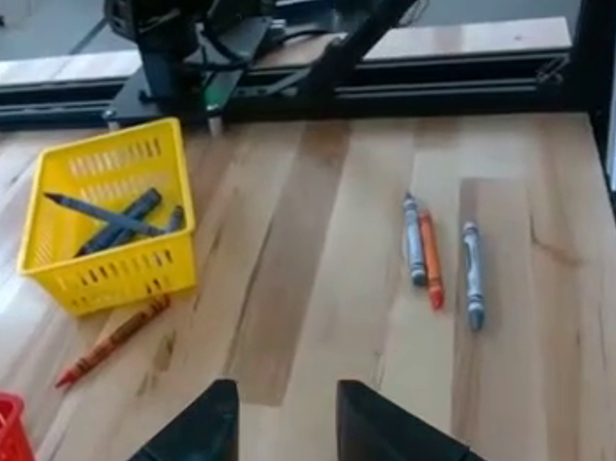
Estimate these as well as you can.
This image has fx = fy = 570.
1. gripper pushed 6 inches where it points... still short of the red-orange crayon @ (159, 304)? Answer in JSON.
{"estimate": true}
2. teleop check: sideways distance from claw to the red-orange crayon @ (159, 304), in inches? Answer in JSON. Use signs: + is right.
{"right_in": -2.6}
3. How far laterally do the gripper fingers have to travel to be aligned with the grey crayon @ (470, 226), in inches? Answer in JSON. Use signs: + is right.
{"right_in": 5.6}
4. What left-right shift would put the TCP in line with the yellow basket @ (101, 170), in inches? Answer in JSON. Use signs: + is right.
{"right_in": -4.9}
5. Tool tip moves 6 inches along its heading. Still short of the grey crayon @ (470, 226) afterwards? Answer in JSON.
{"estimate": true}
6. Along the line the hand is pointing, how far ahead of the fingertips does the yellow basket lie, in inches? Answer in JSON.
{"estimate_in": 14.9}
